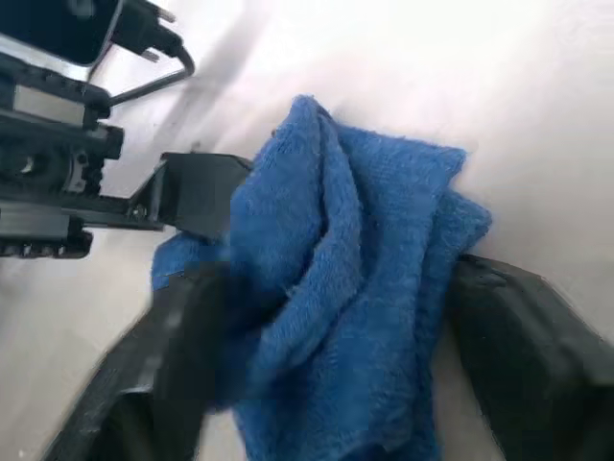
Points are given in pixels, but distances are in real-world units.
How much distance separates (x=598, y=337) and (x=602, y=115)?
2.35 inches

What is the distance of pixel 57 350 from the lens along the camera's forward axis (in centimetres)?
18.5

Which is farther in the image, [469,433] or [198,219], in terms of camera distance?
[198,219]

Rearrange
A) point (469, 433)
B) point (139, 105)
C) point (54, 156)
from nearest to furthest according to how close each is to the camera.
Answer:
point (469, 433) < point (54, 156) < point (139, 105)

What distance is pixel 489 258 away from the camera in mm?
89

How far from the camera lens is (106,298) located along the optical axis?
0.176 m

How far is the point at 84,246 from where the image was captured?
0.457ft

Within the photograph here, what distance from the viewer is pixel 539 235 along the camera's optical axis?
8.7 centimetres

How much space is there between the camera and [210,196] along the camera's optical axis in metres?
0.130

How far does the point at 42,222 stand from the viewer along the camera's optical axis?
12.6 cm

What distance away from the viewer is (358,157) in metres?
0.104

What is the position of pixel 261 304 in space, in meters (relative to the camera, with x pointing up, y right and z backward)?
(-0.018, -0.010, -0.090)

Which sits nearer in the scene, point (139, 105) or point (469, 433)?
point (469, 433)

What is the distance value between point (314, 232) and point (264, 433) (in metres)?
0.049

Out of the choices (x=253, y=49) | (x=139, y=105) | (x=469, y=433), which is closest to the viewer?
(x=469, y=433)

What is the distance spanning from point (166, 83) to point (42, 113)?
121 millimetres

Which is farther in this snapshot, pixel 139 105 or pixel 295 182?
pixel 139 105

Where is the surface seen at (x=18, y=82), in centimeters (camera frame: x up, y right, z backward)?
(4.6, -8.7, -11.4)

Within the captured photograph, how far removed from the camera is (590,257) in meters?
0.081

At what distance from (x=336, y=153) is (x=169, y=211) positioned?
74mm

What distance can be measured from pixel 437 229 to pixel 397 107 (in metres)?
0.052

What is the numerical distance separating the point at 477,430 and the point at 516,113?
8.0 cm

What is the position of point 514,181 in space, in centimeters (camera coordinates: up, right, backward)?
(1.2, 5.3, -9.5)
